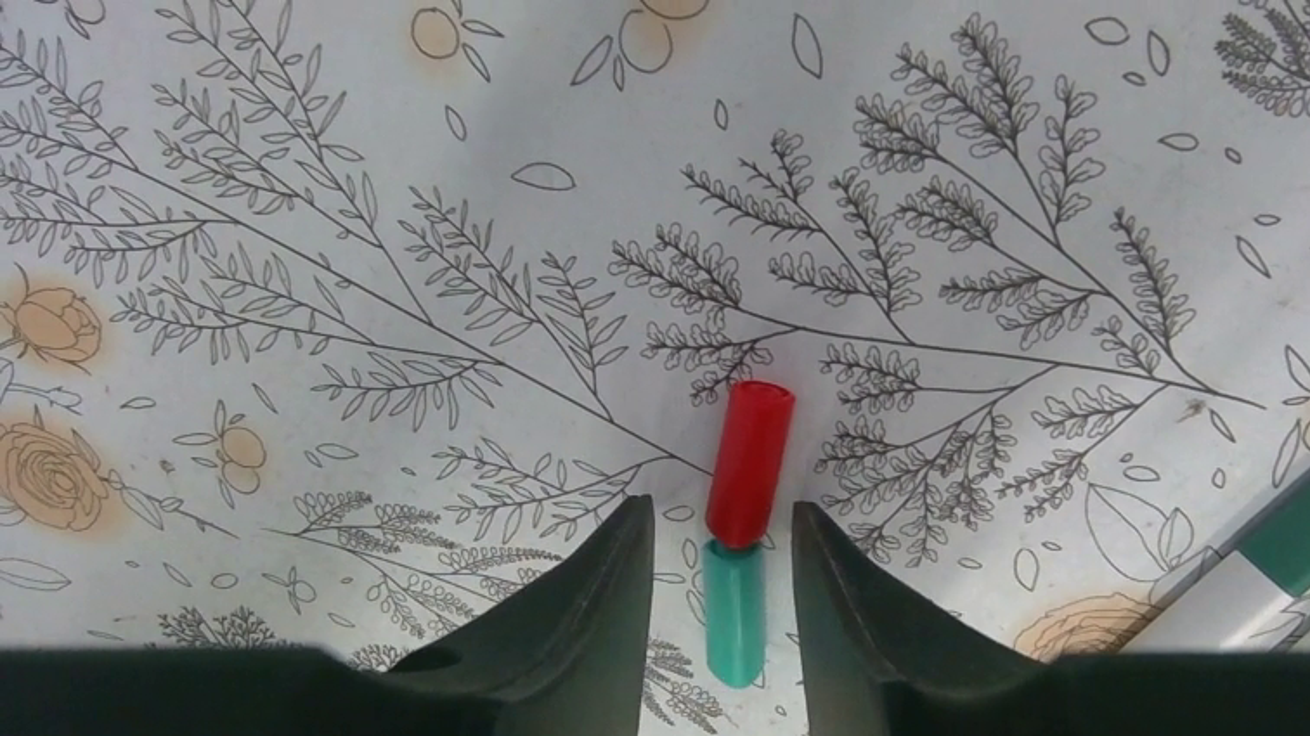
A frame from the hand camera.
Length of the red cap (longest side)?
It comes to about 3.3 centimetres.
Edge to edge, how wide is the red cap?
About 1.2 centimetres across.
